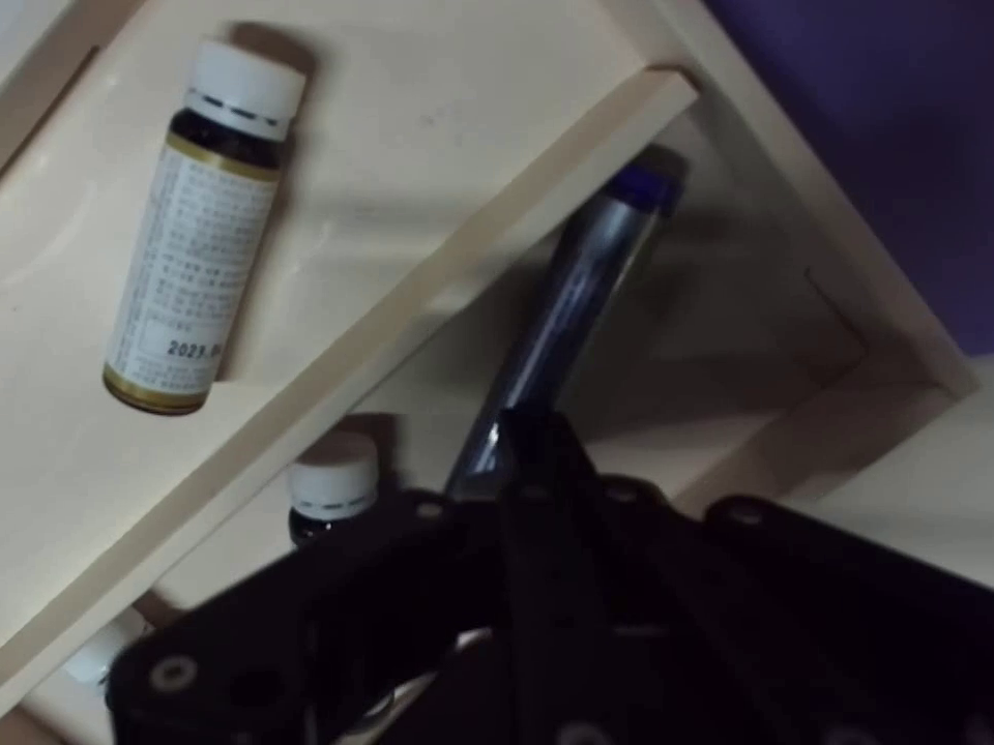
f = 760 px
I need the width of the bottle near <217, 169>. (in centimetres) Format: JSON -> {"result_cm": 2.3}
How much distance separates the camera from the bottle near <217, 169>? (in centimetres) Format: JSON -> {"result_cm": 14.8}
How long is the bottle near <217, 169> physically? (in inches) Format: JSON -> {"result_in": 3.0}
